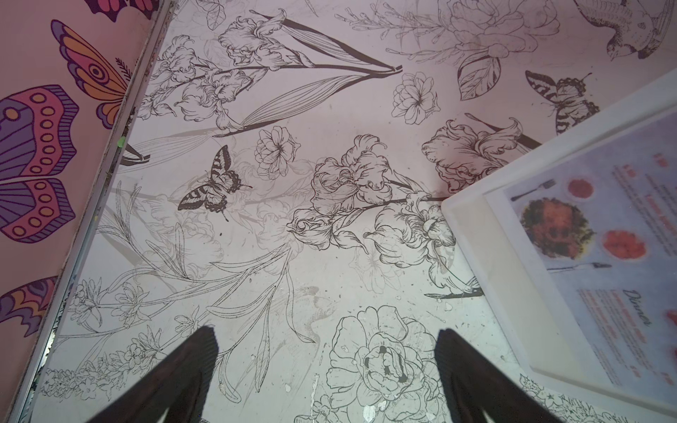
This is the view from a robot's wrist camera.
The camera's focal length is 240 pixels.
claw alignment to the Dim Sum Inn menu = right by 15.7cm; up by 1.4cm
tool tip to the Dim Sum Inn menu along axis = 5.8cm
